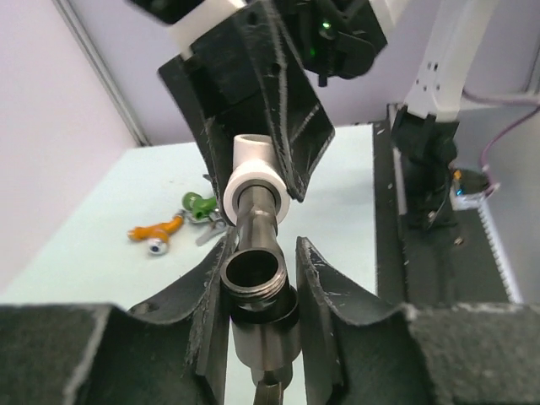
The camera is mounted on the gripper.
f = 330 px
### Which way is the white elbow fitting seen at column 254, row 155 from the fingertips, left or right, and how far?
Left: 0.9 centimeters.

### Is the gripper going to be short of the white elbow fitting seen at column 254, row 155 even after moving 10 centimeters in the direction it points?
A) No B) Yes
A) No

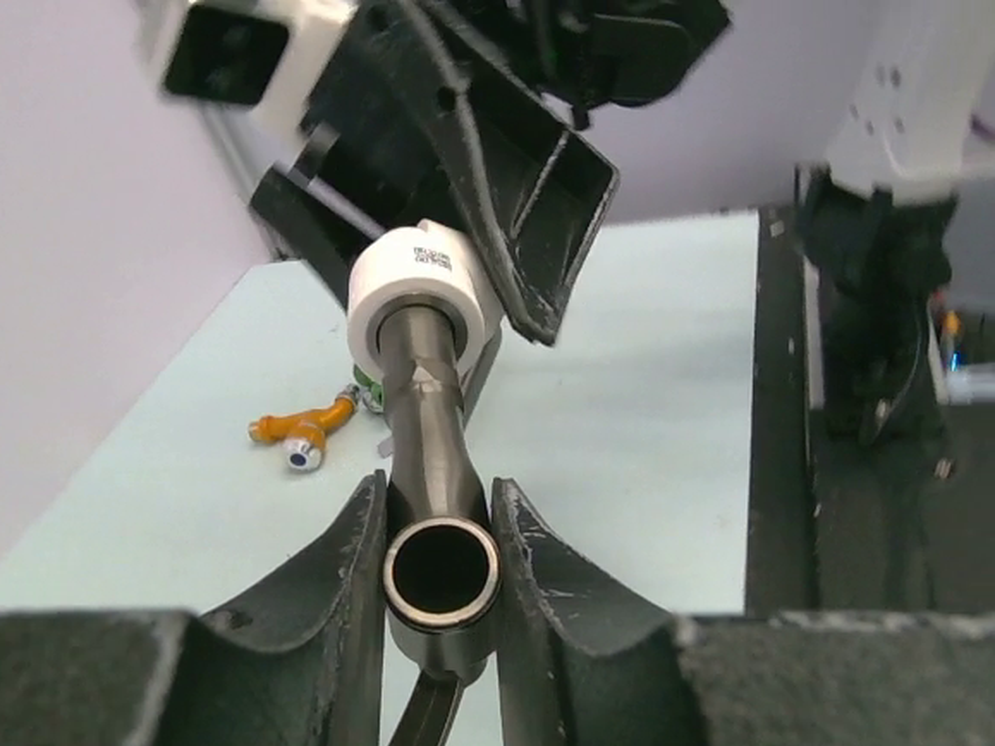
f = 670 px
### Which way is the white elbow fitting seen at column 416, row 265 from the fingertips, left or right, and how far?
Left: 0.7 centimeters.

### Is the gripper going to be short of the white elbow fitting seen at column 416, row 265 even after moving 10 centimeters in the direction it points?
A) No B) Yes
A) No

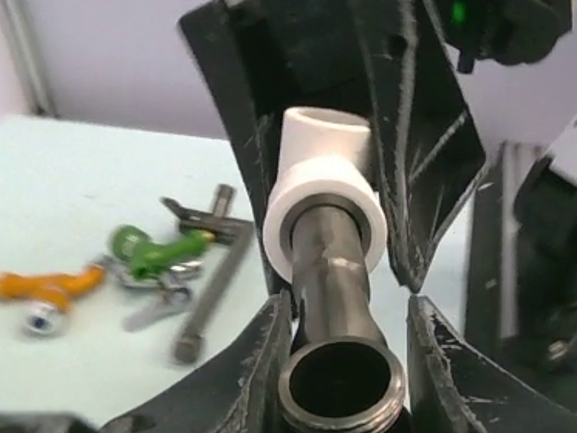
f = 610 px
### Which way is the white elbow fitting seen at column 325, row 150 from the fingertips, left or right, and how far?
Left: 0.9 centimeters.

### Is the gripper going to be short of the white elbow fitting seen at column 325, row 150 even after moving 3.6 centimeters in the direction it points?
A) Yes B) No
A) Yes

